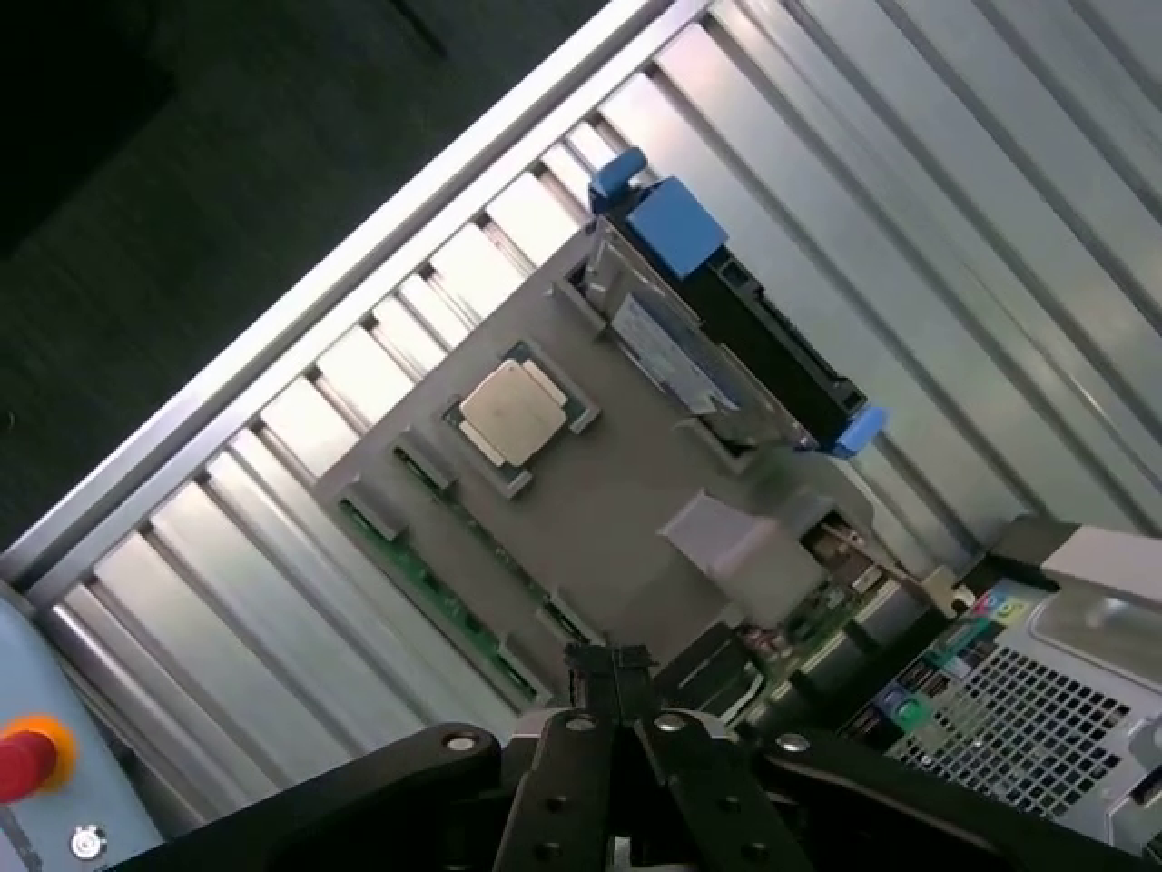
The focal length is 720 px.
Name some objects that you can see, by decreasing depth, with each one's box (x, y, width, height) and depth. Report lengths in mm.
- gray computer motherboard: [316, 234, 579, 473], 370 mm
- green RAM module: [394, 447, 202, 196], 368 mm
- green RAM module: [340, 500, 197, 201], 354 mm

